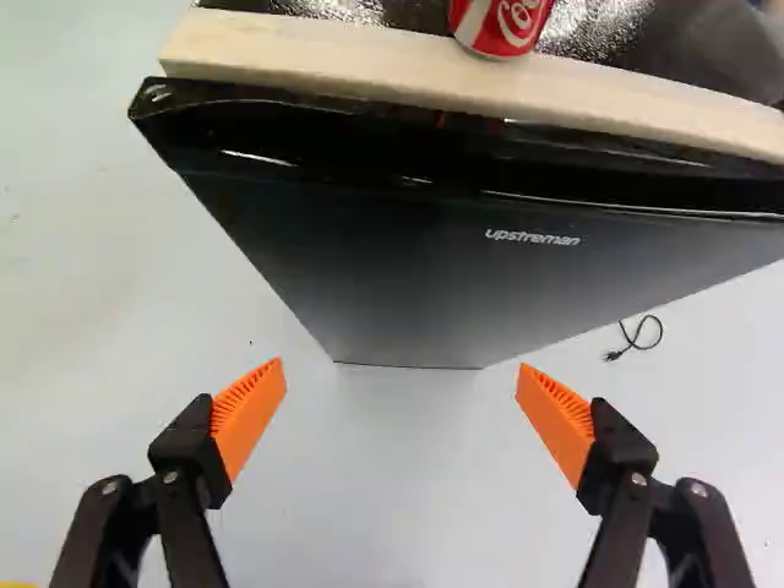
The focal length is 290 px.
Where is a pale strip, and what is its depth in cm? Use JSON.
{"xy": [369, 63], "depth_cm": 16.6}
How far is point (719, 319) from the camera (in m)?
1.102
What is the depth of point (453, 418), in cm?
86.4
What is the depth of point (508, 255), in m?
0.252
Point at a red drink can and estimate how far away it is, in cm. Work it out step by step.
Location: (501, 25)
Endpoints: (451, 29), (542, 29)
Size in pixels = 542 − 451 = 91 px
Real size ≈ 5.2 cm
Depth = focal length × real size ÷ size in pixels = 290 × 5.2 ÷ 91 = 16.6 cm
